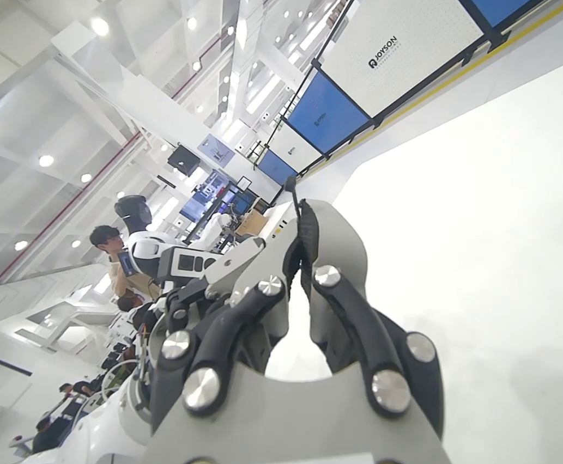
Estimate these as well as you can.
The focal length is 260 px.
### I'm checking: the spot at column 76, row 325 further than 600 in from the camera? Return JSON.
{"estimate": false}

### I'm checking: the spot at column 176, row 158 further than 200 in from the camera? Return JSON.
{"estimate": false}

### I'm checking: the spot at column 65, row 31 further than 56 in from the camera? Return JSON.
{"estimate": true}

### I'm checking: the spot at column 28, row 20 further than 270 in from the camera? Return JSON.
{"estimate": false}

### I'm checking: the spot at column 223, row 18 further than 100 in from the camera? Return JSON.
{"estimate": true}

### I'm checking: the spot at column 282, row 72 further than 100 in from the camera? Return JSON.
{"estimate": true}

